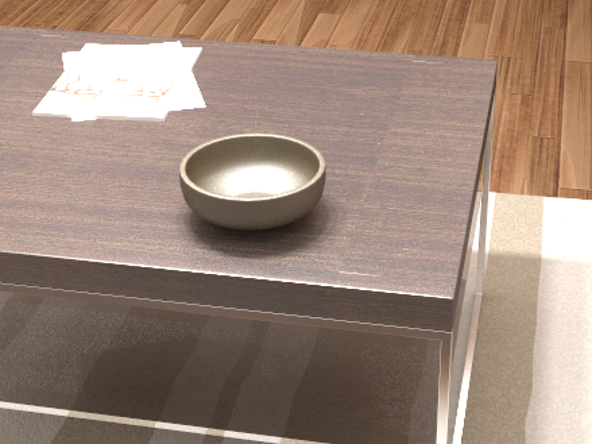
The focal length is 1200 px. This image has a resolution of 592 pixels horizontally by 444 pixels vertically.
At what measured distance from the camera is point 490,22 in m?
4.07

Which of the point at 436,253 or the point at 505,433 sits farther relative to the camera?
the point at 505,433

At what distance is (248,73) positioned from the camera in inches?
90.6

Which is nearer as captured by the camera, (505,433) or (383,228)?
(383,228)

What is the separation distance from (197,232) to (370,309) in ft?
0.98

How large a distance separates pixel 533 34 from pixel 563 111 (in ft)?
2.00

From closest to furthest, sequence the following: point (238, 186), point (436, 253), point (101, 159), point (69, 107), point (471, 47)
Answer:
1. point (436, 253)
2. point (238, 186)
3. point (101, 159)
4. point (69, 107)
5. point (471, 47)

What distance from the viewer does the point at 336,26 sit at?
4.06 m

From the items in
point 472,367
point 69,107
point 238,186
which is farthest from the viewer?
point 472,367

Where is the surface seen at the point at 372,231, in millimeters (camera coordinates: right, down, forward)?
(114, 14, 1778)

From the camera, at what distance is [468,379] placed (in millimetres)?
2349

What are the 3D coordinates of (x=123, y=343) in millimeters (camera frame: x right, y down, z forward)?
(-291, 204, 2041)

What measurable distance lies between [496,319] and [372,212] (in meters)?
0.80

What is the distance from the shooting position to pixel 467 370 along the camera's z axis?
2.37m

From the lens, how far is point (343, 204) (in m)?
1.85

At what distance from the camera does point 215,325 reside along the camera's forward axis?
2082 mm

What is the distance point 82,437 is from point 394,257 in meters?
0.82

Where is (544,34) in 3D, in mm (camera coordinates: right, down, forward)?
(833, -629, 3967)

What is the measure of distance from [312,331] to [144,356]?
11.2 inches

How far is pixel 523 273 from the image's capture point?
269cm

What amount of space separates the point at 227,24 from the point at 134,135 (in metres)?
2.08

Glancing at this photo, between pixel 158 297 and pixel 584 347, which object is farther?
pixel 584 347

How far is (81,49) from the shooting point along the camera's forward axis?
2.42m
